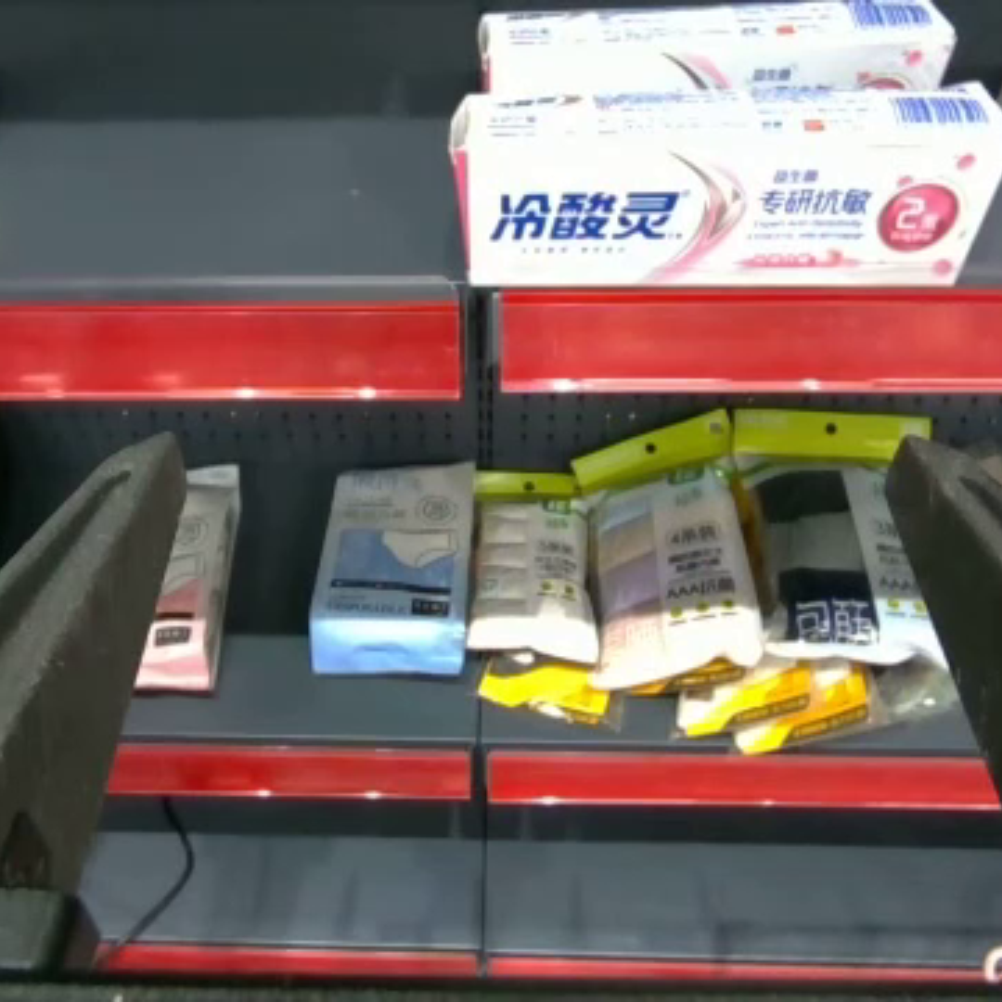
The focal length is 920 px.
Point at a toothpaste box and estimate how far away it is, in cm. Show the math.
Pixel: (716, 185)
Edge pixels: (461, 195), (998, 183)
Size in the image = √((998 − 461)² + (195 − 183)²) = 537 px
Real size ≈ 18.8 cm
Distance from the camera = focal length × real size / size in the image = 920 × 18.8 / 537 = 32.2 cm
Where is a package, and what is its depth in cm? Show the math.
Pixel: (393, 571)
Edge pixels: (322, 566), (470, 569)
Size in the image = √((470 − 322)² + (569 − 566)²) = 148 px
Real size ≈ 11.7 cm
Distance from the camera = focal length × real size / size in the image = 920 × 11.7 / 148 = 72.7 cm
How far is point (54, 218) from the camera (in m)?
0.397
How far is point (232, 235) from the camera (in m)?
0.382
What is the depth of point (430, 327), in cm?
35.6
